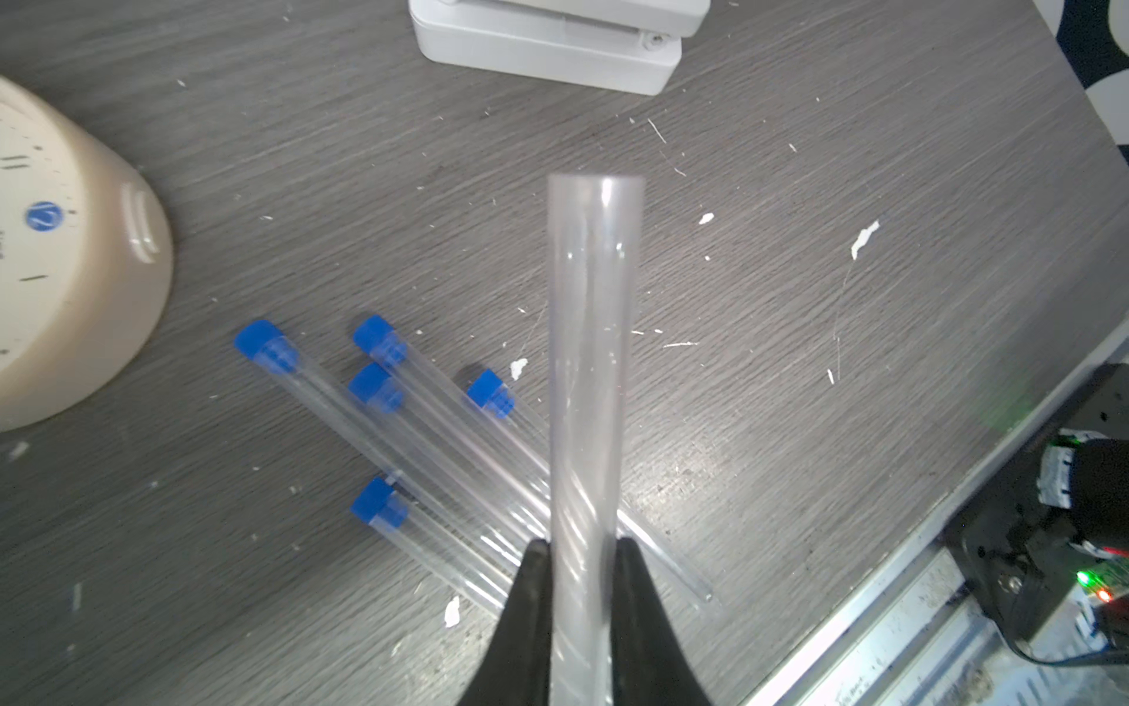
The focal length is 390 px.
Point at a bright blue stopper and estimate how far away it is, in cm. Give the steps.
Location: (374, 388)
Edge pixels: (359, 372), (396, 409)
Size in pixels = sqrt((396 - 359)^2 + (409 - 372)^2) = 52 px
Actual size ≈ 2.2 cm
Depth = focal length * actual size / size in pixels = 390 * 2.2 / 52 = 16.5 cm
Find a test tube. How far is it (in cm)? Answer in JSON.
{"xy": [460, 560], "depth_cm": 17.8}
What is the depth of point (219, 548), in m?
0.158
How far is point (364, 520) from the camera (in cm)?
16.9
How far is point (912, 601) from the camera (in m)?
0.227
